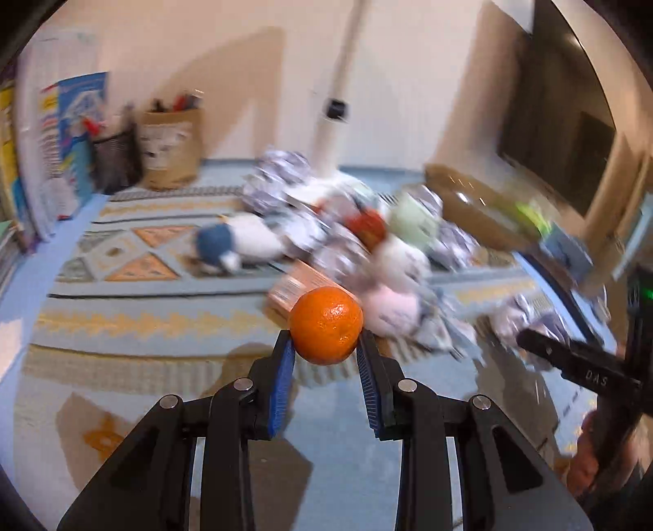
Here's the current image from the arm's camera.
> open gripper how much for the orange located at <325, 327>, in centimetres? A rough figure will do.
Probably around 3 cm.
